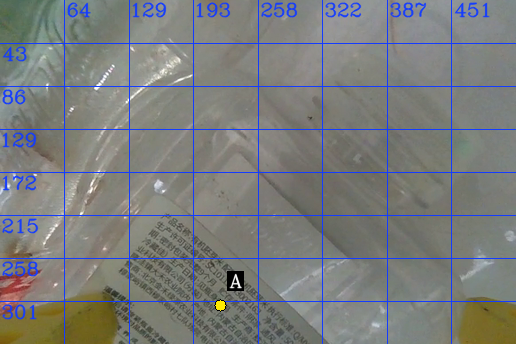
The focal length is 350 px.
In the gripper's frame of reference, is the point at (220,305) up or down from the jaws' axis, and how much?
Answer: up by 8 mm
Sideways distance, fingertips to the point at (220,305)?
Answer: left by 17 mm
